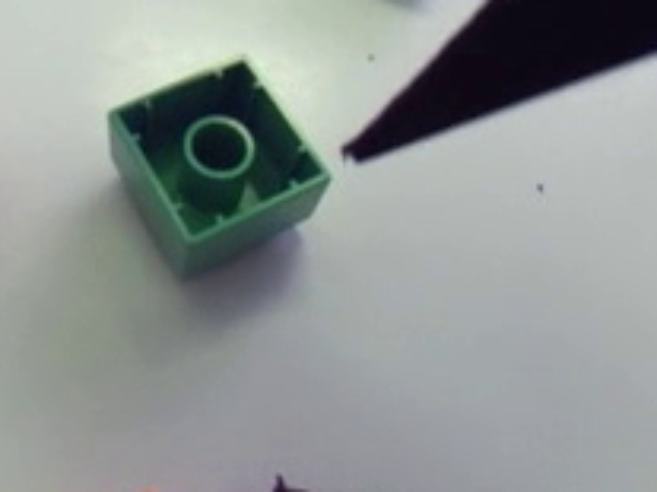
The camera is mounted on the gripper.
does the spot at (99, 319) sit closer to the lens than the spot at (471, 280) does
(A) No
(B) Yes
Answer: B
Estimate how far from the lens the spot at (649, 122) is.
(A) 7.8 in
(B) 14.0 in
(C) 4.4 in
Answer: A
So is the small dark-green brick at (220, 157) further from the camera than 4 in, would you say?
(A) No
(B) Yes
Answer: B
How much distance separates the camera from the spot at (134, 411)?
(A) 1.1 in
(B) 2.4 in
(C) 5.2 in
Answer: C
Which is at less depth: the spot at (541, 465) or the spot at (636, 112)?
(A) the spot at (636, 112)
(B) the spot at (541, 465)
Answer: B
